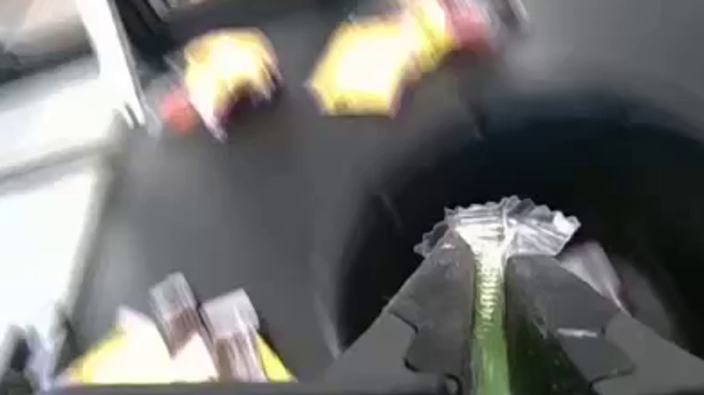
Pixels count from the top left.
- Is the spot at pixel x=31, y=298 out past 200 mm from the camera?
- Yes.
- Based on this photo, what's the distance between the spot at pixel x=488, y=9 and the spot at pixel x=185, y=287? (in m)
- approx 0.330 m
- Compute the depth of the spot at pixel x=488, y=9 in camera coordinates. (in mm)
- The spot at pixel x=488, y=9 sits about 490 mm away.
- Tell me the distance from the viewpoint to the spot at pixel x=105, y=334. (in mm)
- Close to 444 mm.
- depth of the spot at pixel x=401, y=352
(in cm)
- Around 6.5 cm.
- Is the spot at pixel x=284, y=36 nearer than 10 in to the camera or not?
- No.
